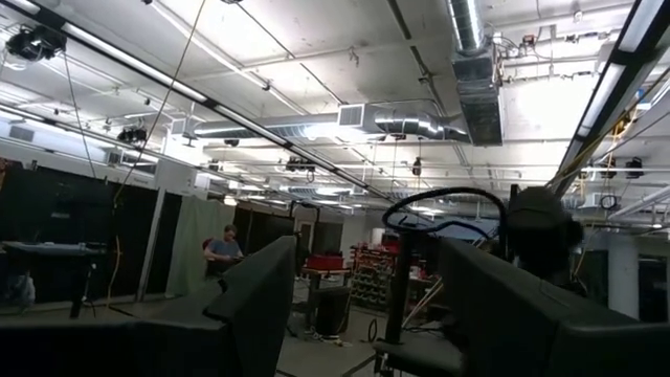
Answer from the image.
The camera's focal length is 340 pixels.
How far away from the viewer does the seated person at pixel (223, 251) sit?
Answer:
It's about 4.30 metres away.
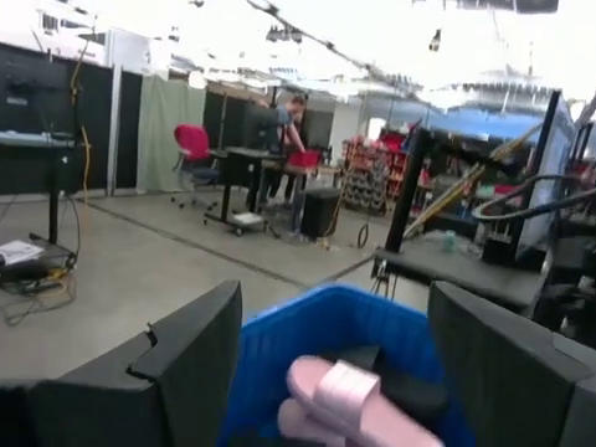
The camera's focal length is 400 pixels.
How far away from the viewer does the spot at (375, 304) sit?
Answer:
It's about 0.74 metres away.
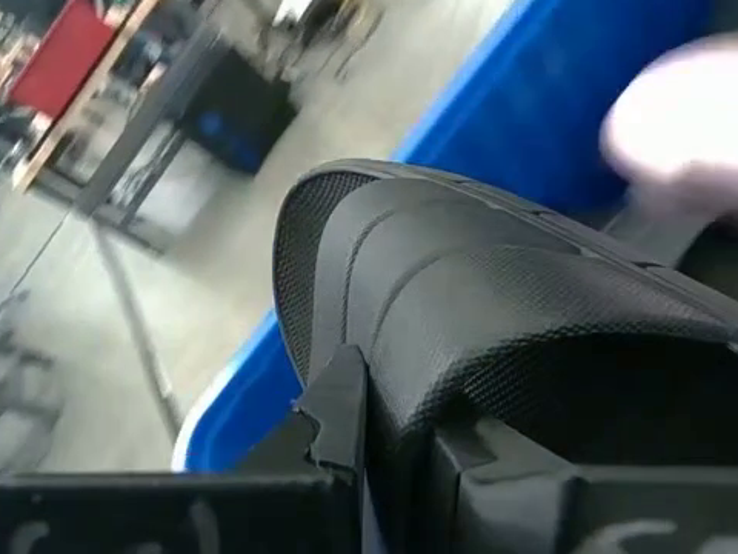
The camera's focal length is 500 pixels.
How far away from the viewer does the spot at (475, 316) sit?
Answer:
It's about 0.08 metres away.
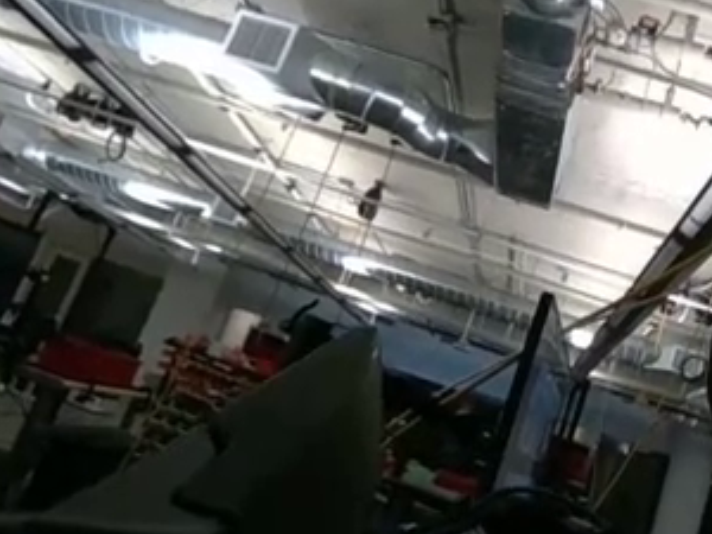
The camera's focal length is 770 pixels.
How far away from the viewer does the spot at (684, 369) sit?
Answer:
It's about 4.71 metres away.
